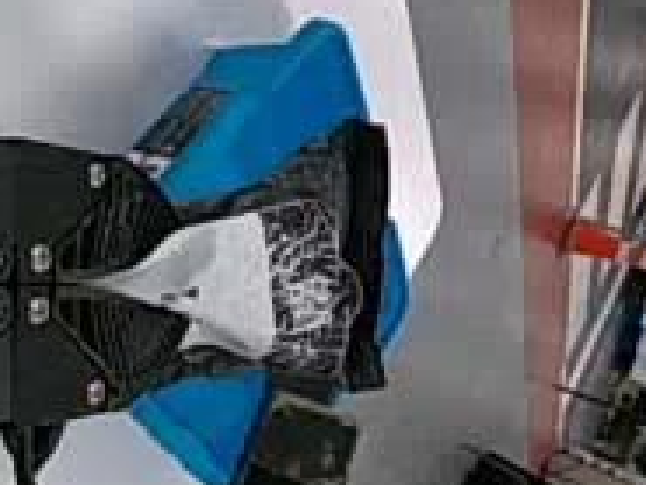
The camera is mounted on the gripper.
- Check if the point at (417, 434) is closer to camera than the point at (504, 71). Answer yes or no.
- no
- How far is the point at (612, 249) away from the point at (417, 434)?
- The 3D distance between the point at (612, 249) and the point at (417, 434) comes to 2.17 m.
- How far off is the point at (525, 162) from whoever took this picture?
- The camera's distance to the point at (525, 162) comes out to 3.80 m.
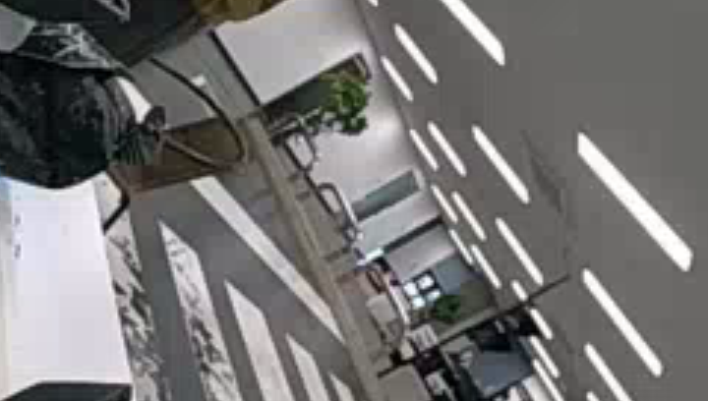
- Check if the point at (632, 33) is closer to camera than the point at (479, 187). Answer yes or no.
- yes
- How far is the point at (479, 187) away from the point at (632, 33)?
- The 3D distance between the point at (479, 187) and the point at (632, 33) comes to 4.10 m.
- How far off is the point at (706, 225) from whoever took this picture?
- The camera's distance to the point at (706, 225) comes out to 3.75 m.
